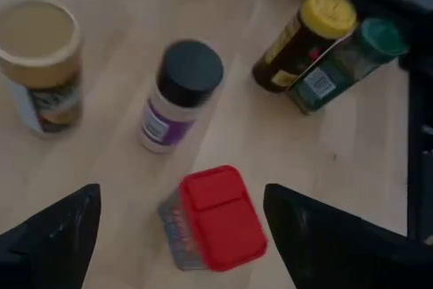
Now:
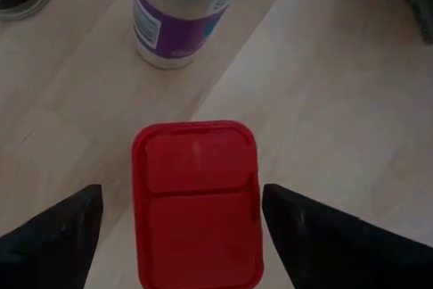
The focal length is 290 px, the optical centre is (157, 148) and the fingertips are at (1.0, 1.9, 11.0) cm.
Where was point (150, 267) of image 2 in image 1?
[209, 251]
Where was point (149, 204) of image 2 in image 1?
[198, 217]
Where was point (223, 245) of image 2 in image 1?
[238, 229]
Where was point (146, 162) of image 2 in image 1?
[191, 194]
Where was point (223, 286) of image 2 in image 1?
[249, 254]
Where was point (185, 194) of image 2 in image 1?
[212, 206]
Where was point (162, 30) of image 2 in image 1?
[169, 129]
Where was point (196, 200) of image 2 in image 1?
[218, 208]
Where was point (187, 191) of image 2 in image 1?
[212, 204]
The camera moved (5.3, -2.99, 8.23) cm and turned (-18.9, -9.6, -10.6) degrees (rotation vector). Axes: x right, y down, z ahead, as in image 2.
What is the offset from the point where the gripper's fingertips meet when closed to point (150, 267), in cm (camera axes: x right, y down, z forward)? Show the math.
Same point in image 1: (209, 251)
Lens distortion: small
Corrected for the turn = (209, 251) rotated by (18.9, 9.6, 10.6) degrees = (245, 165)
Parallax in y = 165 - 267 = -102 px
Pixels from centre = 165 - 148 = 17 px
Depth = (focal length · move down - pixels from centre · move ahead) / parallax = (290 · (-2.99) - 17 · 8.23) / (-102) = (-867.1 - 139.91) / (-102) = -1007.01 / (-102) = 9.9 cm
Right of the camera = (x - centre x) · depth / focal length = (150 - 157) · 9.9 / 290 = -0.2 cm
Down from the camera = (y - centre y) · depth / focal length = (267 - 148) · 9.9 / 290 = 4.1 cm
From the fingertips = (right, down, depth) - fingertips = (-0.2, 4.1, 9.9) - (1.0, 1.9, 11.0) = (-1.2, 2.2, -1.1) cm
Between the fingers? maybe
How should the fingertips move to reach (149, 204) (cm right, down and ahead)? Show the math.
Same point in image 1: (198, 217)
Lens distortion: small
Corrected for the turn = (198, 217) rotated by (18.9, 9.6, 10.6) degrees = (243, 132)
Parallax in x = 243 - 149 = 94 px
Pixels from centre = 243 - 157 = 86 px
Depth = (focal length · move right - pixels from centre · move ahead) / parallax = (290 · 5.3 - 86 · 8.23) / 94 = (1537 - 707.78) / 94 = 829.22 / 94 = 8.8 cm
Right of the camera = (x - centre x) · depth / focal length = (149 - 157) · 8.8 / 290 = -0.2 cm
Down from the camera = (y - centre y) · depth / focal length = (204 - 148) · 8.8 / 290 = 1.7 cm
From the fingertips = (right, down, depth) - fingertips = (-0.2, 1.7, 8.8) - (1.0, 1.9, 11.0) = (-1.2, -0.2, -2.2) cm
Between the fingers? yes
